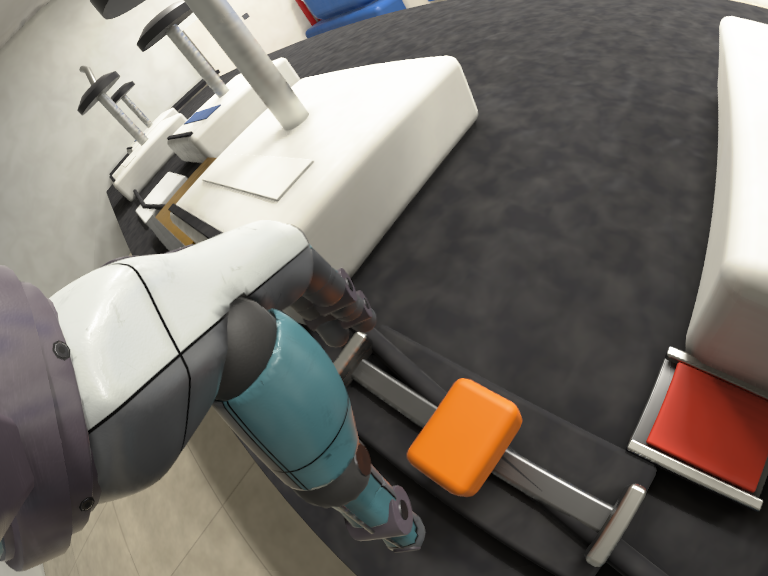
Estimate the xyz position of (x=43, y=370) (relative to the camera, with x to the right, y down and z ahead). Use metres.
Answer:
(-0.055, 0.013, 0.041)

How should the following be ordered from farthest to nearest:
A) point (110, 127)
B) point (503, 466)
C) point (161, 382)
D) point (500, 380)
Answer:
point (110, 127)
point (500, 380)
point (503, 466)
point (161, 382)

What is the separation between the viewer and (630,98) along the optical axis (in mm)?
520

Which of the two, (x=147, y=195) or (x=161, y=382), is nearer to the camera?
(x=161, y=382)

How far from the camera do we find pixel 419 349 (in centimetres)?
41.9

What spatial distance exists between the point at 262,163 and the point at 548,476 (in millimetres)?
629

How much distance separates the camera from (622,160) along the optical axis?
0.461 metres

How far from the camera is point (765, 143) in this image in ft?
0.619

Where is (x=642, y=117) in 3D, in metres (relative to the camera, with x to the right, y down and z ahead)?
(0.449, -0.296, 0.484)

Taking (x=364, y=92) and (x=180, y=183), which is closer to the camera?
(x=364, y=92)

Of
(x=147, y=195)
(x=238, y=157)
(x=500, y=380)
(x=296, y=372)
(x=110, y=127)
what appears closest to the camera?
(x=296, y=372)

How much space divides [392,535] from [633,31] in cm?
111.9

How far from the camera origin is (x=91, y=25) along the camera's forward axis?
8.410 feet

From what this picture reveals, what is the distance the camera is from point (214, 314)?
3.30 inches

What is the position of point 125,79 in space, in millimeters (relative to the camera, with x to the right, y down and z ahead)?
(-3110, -2509, 3182)

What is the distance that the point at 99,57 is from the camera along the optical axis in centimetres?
282.7

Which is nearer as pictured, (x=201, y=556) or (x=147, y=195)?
(x=201, y=556)

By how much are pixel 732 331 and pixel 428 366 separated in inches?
12.14

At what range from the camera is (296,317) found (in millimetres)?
521

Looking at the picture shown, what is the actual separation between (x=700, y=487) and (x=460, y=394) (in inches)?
10.45

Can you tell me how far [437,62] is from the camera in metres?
0.559

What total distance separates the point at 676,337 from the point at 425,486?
310mm

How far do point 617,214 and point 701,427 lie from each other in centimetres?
29.7
